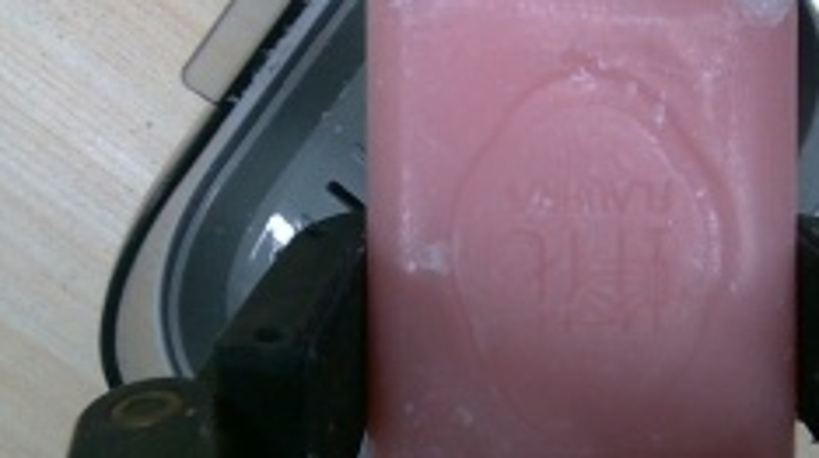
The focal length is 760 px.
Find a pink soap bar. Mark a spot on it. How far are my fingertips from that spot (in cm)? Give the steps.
Where the fingertips would meet: pixel (569, 264), depth ≈ 11.2 cm
Pink soap bar: pixel (579, 61), depth ≈ 7.8 cm
Ahead = object depth − fingertip depth = 7.8 − 11.2 = -3.4 cm
Right of the fingertips ≈ -0.2 cm
Down from the fingertips ≈ -2.3 cm
Distance = √(ahead² + right² + down²) = √((-3.4)² + (-0.2)² + (-2.3)²) = 4.1 cm
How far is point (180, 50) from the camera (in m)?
0.163
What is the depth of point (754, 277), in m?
0.079
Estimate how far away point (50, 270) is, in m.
0.168
